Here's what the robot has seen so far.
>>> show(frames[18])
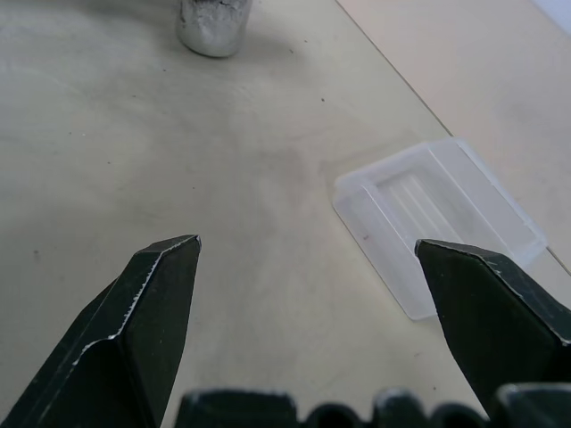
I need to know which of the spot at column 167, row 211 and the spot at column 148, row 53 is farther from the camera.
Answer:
spot at column 148, row 53
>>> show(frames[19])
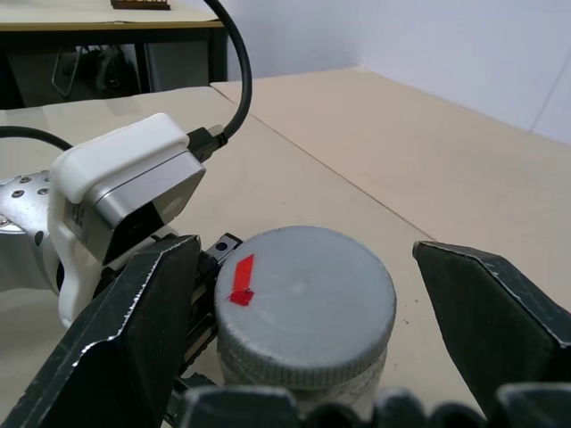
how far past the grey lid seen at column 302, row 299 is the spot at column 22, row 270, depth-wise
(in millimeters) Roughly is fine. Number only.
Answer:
88
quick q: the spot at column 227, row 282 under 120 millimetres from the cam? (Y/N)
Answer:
Y
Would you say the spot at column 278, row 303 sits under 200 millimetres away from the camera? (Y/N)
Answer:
Y
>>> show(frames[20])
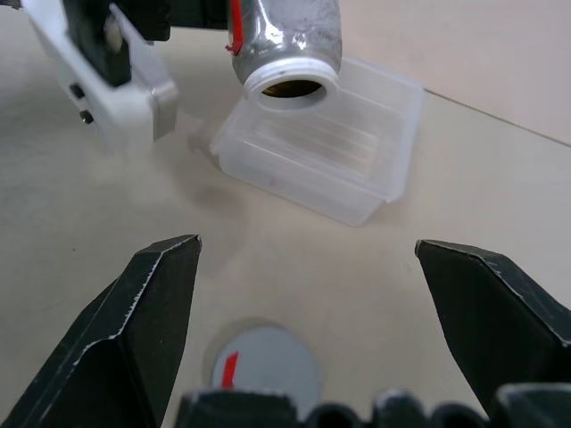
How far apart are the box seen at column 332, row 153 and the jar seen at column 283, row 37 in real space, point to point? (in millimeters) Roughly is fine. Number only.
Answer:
123
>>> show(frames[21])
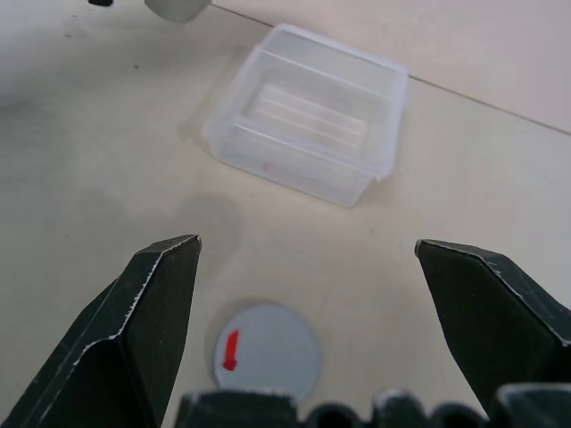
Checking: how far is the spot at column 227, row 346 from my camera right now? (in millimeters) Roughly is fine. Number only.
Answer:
172
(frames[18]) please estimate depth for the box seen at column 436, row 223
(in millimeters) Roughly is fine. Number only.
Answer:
263
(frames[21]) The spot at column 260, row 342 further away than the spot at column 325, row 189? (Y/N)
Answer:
N
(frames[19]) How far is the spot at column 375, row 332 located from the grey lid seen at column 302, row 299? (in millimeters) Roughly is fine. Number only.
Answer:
21
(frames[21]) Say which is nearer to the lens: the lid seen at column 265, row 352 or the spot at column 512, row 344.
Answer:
spot at column 512, row 344
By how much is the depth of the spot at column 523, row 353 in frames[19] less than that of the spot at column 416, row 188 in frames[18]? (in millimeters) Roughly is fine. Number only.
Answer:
212
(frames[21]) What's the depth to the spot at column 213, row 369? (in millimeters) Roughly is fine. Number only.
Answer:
168
